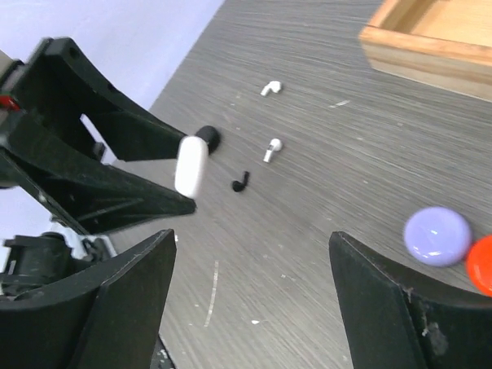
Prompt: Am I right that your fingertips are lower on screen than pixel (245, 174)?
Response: yes

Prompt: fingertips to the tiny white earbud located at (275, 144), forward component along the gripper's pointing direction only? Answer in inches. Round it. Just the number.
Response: 9

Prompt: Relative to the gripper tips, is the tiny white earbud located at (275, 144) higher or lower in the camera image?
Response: higher

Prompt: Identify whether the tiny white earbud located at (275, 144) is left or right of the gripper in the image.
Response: right

